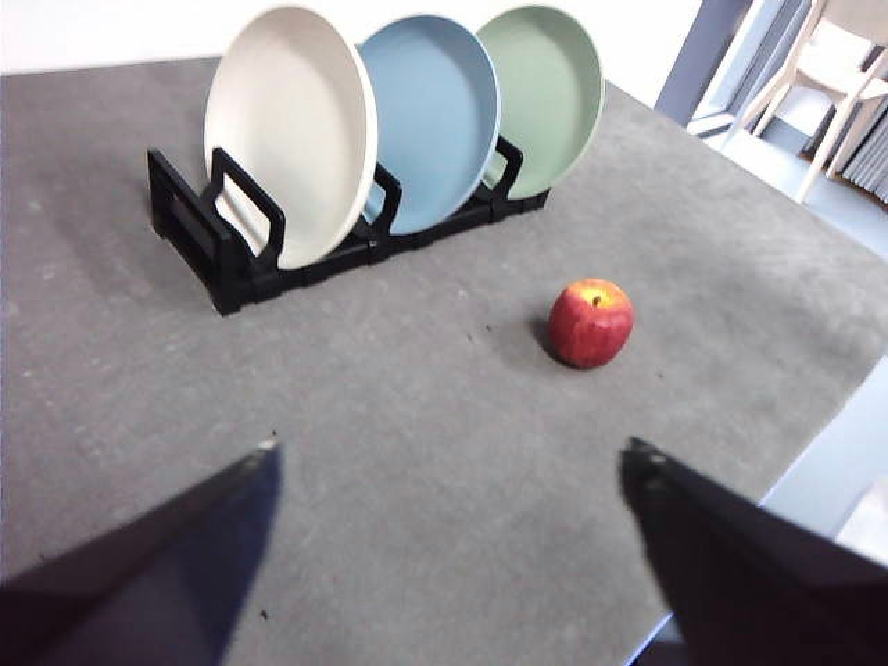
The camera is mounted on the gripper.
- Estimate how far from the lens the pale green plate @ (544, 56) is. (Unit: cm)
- 68 cm
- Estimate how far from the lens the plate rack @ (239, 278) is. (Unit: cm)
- 51 cm
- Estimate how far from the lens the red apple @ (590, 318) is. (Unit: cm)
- 52 cm
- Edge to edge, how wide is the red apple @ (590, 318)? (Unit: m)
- 0.07 m
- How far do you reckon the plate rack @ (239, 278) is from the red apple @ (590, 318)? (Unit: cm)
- 29 cm
